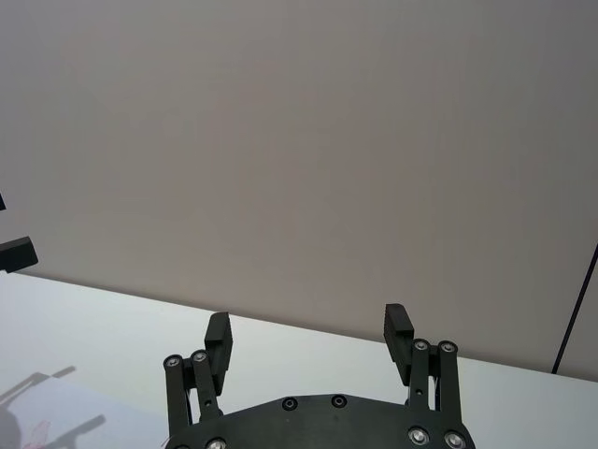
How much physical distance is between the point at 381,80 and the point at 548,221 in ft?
0.764

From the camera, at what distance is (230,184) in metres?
0.463

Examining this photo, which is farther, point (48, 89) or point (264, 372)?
point (48, 89)

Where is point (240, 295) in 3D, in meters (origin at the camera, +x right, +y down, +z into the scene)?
(-0.083, 0.097, 0.507)

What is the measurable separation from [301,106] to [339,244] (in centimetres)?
16.9

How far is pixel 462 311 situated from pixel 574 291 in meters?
0.119

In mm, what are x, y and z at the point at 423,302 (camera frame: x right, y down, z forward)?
(150, 96, 448)

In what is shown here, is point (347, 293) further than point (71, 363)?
Yes

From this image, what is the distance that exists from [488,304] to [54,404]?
46.2 centimetres

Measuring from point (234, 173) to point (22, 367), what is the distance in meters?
0.301

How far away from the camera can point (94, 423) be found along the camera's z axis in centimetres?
31.9

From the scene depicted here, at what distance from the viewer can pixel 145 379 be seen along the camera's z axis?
1.198 ft

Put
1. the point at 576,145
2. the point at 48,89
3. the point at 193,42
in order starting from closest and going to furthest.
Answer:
the point at 576,145 < the point at 193,42 < the point at 48,89

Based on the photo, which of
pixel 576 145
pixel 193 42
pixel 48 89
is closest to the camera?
pixel 576 145

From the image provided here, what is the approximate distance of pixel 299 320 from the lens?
0.496 metres

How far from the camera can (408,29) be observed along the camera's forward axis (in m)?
0.366

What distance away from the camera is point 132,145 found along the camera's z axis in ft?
1.576

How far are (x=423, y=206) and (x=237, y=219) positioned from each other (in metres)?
0.229

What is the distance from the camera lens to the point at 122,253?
53.4cm

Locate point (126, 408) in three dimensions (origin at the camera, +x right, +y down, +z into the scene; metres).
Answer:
(-0.160, 0.169, 0.334)

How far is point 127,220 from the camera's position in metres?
0.517

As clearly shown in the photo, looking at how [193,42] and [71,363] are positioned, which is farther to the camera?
[193,42]

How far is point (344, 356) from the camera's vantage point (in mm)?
410
